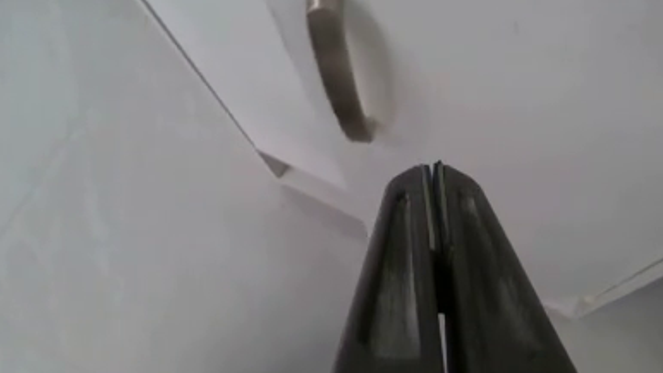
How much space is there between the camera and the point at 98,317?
1.072m

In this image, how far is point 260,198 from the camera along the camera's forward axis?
1.088m

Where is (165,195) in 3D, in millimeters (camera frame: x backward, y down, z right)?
(-1134, 18, -323)

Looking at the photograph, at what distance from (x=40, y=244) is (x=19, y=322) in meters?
0.151

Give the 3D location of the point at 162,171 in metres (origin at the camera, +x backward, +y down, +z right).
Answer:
(-1.156, -0.030, -0.335)

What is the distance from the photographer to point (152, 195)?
114.1cm

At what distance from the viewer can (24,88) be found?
1.312m

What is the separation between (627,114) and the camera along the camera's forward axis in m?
0.309

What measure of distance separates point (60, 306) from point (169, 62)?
540 millimetres

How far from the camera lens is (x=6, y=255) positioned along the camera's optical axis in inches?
45.61

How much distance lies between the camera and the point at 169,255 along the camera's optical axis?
1086mm

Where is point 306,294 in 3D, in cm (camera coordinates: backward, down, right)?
(-100.7, 19.5, -4.4)

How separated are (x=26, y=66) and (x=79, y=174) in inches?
12.95

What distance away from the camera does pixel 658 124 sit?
12.07 inches

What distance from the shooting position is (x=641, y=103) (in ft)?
0.966

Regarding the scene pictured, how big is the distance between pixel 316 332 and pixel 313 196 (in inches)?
10.00

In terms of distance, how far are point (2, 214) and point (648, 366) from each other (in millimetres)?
1252

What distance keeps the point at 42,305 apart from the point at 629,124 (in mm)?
1101
